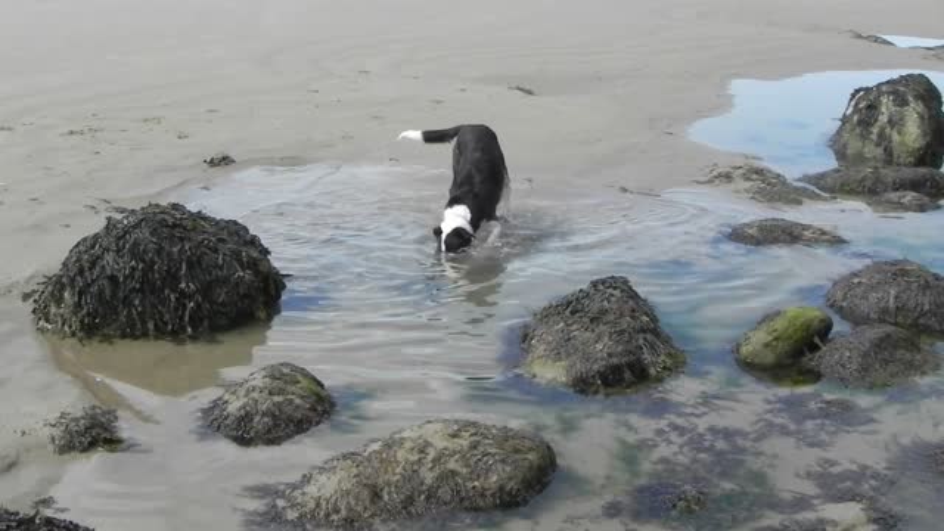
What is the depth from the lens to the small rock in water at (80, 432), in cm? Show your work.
Edges: (48, 437), (118, 422)
True size parallel to the image plane ≈ 31.8 cm
Apparent size = √((118 - 48)² + (437 - 422)²) = 72 px
Focal length ≈ 1020 px
Distance from the camera = focal length × true size / apparent size = 1020 × 31.8 / 72 = 450.5 cm
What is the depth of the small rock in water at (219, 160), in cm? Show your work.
Edges: (203, 162), (234, 158)
True size parallel to the image plane ≈ 27.9 cm
Apparent size = √((234 - 203)² + (162 - 158)²) = 31 px
Distance from the camera = focal length × true size / apparent size = 1020 × 27.9 / 31 = 918.0 cm
